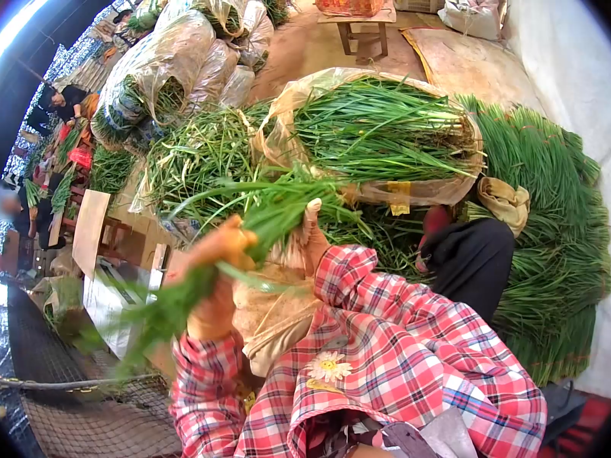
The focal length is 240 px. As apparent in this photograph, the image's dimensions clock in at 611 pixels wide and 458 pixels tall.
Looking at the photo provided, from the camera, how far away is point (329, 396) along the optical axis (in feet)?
0.545

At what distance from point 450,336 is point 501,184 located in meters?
0.584

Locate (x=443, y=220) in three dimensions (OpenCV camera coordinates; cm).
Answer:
(47.1, -2.9, 70.1)

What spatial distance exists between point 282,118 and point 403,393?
2.288 ft

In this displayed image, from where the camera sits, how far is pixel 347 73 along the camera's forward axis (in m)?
0.588

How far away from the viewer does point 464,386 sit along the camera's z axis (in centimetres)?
12.2

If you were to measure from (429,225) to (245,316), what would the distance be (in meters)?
0.606

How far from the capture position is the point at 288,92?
57.3 cm

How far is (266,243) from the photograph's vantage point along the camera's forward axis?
0.864 feet

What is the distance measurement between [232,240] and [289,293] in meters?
0.295

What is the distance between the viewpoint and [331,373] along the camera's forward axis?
0.774ft

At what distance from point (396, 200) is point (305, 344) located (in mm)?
408

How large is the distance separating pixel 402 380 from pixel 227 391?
0.244 meters

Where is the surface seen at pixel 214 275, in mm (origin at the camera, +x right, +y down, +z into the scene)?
(-84, 43, 201)

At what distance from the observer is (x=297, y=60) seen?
1.131 metres

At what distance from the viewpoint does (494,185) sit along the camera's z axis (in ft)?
1.730

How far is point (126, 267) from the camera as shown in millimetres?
1166

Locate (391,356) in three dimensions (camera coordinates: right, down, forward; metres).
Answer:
(0.091, 0.134, 0.209)
